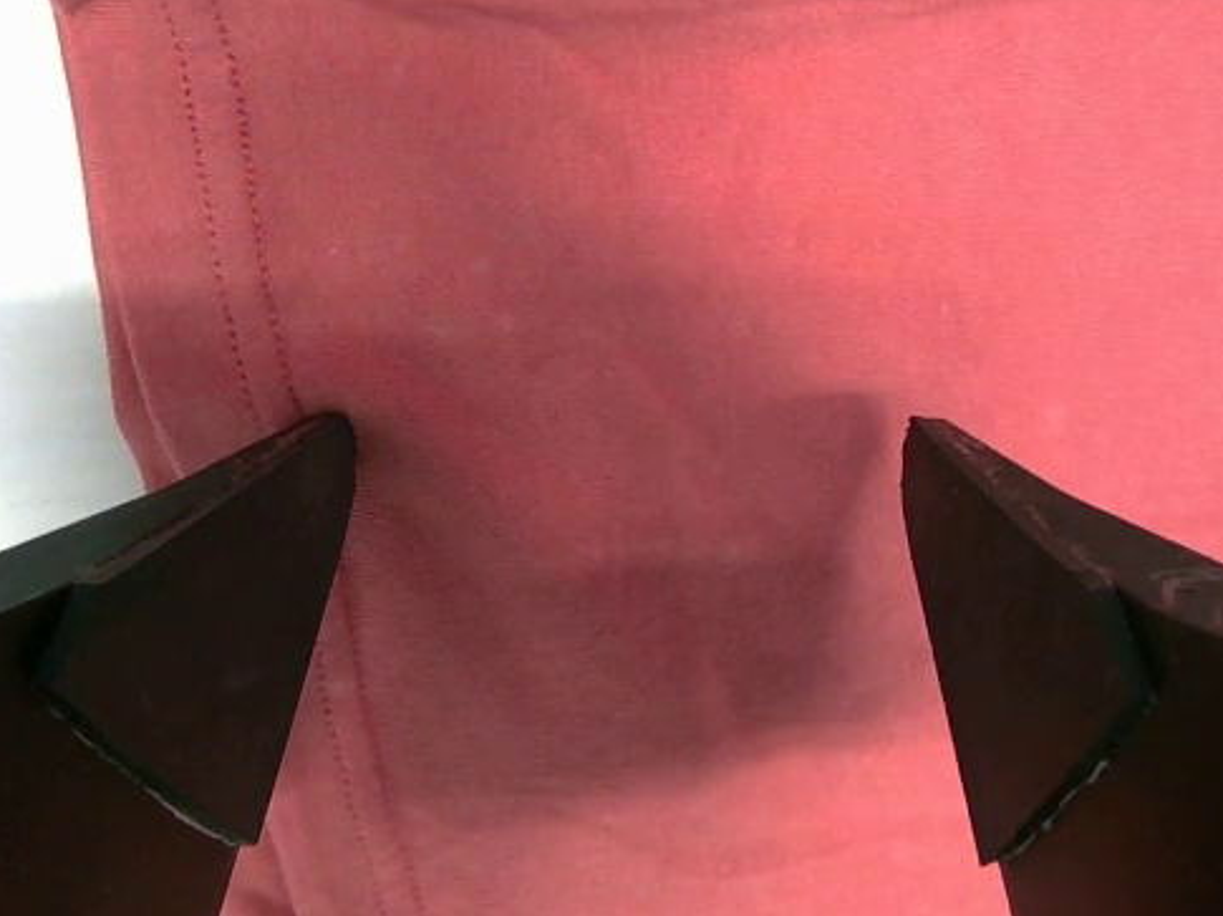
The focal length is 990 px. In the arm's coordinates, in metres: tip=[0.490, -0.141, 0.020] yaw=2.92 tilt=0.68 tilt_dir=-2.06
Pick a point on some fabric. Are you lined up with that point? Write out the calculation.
Fabric: pixel (634, 129)
Going straight down, the gripper lands at: (613, 422)
Error right in the image ≈ 0.003 m
Error up in the image ≈ 0.046 m
Image right, in the arm's axes = (cos(yaw), sin(yaw)) = (cos(2.92), sin(2.92)) = (-0.976, 0.220)
Image up, in the arm's axes = (-sin(yaw), cos(yaw)) = (-0.220, -0.976)
Move = error right · image right + error up · image up = 0.003 · (-0.976, 0.220) + 0.046 · (-0.220, -0.976) = (-0.013, -0.044) m
Goal = tip + move = (0.490, -0.141) + (-0.013, -0.044) = (0.477, -0.185) m
Length of the move = √((-0.013)² + (-0.044)²) = 0.046 m
Lined up (within 0.02 m)? 0.046 ≥ 0.02, so no
